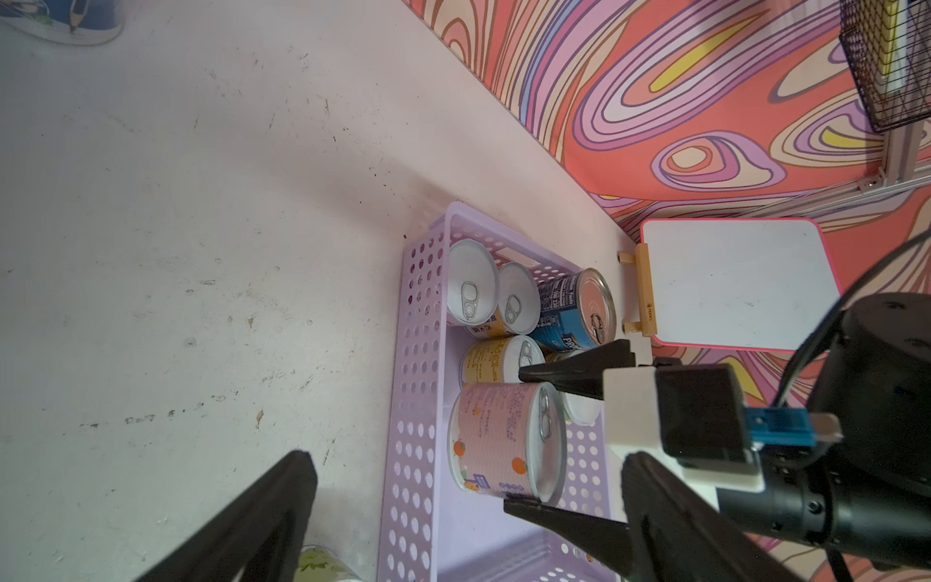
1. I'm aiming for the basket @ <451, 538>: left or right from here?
The answer is left.
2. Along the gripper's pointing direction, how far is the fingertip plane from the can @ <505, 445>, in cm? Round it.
Close to 8 cm.
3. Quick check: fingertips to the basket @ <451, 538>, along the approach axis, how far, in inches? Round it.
The basket @ <451, 538> is 4 in ahead.
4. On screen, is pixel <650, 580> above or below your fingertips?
In the picture, pixel <650, 580> is below the fingertips.
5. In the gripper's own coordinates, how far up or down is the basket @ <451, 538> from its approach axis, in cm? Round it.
Move the gripper 25 cm down.
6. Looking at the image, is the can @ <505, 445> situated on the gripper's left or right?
The answer is right.
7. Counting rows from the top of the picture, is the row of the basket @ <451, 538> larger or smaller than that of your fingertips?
The row number is larger for the basket @ <451, 538>.
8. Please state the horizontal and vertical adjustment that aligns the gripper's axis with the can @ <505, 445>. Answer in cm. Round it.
Move the gripper 3 cm right and 10 cm down.
